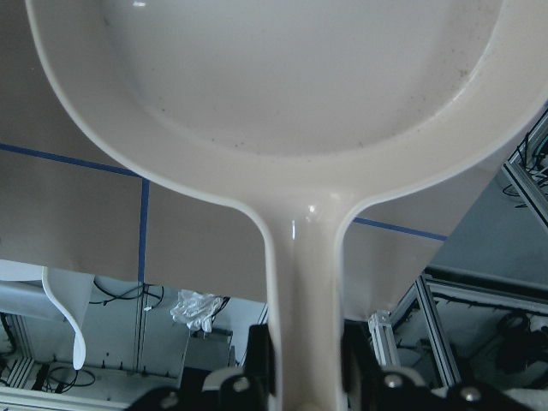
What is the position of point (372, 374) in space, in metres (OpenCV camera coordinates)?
(0.029, 0.050, 0.117)

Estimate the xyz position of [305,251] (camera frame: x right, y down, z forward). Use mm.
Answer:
(11, 18, 155)

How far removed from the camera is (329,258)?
0.495 ft

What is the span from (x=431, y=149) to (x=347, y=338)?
8.8cm

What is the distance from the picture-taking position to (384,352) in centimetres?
75.3

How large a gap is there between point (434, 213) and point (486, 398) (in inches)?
20.62

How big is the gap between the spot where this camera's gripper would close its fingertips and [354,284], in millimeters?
551

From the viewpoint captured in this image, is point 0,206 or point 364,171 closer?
point 364,171

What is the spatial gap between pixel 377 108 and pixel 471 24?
0.06m

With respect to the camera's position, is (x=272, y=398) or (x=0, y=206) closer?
(x=272, y=398)

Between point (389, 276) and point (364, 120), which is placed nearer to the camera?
point (364, 120)

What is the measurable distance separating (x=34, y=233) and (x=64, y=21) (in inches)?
21.58

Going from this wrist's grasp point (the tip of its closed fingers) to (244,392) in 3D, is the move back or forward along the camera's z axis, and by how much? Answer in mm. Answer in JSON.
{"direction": "back", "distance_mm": 51}

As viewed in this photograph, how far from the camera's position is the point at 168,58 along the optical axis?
0.20 metres

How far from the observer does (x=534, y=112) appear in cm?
14.6

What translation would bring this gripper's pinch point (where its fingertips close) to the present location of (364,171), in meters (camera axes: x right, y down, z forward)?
(0.027, -0.073, 0.016)

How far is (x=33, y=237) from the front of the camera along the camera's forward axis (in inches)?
24.63

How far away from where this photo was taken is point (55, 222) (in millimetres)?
605

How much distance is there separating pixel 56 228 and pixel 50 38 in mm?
526

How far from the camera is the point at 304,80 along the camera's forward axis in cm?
20.0

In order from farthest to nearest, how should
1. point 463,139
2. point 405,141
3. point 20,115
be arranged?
1. point 20,115
2. point 405,141
3. point 463,139

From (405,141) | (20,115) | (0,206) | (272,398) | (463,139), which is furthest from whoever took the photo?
(0,206)

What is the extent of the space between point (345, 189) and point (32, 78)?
45.8 cm

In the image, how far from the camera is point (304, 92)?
0.20m

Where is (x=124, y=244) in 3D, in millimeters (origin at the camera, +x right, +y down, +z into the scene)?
(-240, 62, 634)

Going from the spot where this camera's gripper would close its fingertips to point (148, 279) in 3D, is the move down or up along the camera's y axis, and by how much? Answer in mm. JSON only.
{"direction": "down", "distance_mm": 70}

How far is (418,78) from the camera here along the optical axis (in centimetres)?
19.4
